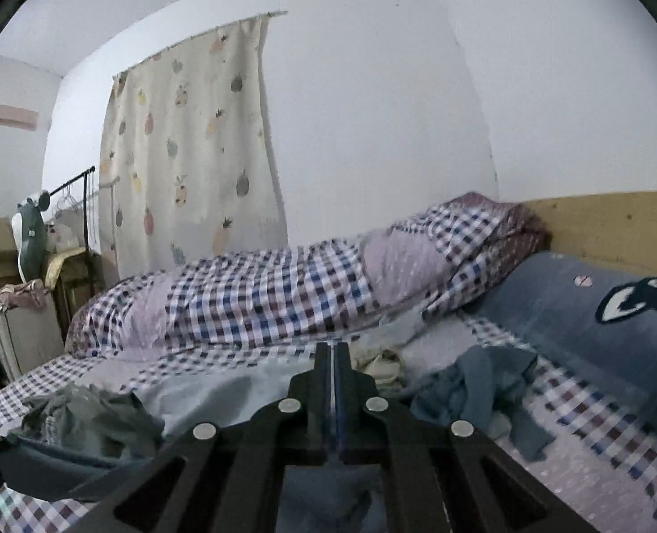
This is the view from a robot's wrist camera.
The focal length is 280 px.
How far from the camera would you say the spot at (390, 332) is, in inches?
27.6 in.
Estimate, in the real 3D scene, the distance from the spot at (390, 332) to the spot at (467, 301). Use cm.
28.2 cm.
